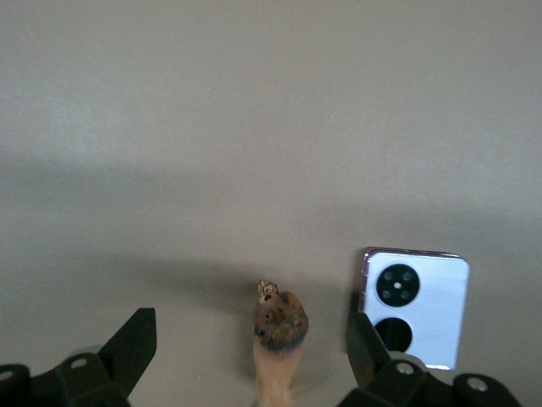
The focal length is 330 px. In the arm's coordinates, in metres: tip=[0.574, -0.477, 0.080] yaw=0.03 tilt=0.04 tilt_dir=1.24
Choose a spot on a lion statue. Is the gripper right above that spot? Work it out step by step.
Lion statue: at (279, 335)
Spot straight below the gripper: (254, 316)
Error right in the image ≈ 0.014 m
Error up in the image ≈ -0.008 m
Image right, in the arm's axes = (cos(yaw), sin(yaw)) = (cos(0.03), sin(0.03)) = (1.000, 0.030)
Image up, in the arm's axes = (-sin(yaw), cos(yaw)) = (-0.030, 1.000)
Move = error right * image right + error up * image up = 0.014 * (1.000, 0.030) + (-0.008) * (-0.030, 1.000) = (0.014, -0.008) m
New position = tip + move = (0.574, -0.477) + (0.014, -0.008) = (0.588, -0.485) m
Length of the move = sqrt(0.014^2 + (-0.008)^2) = 0.016 m
Lined up (within 0.02 m)? 0.016 < 0.02, so yes
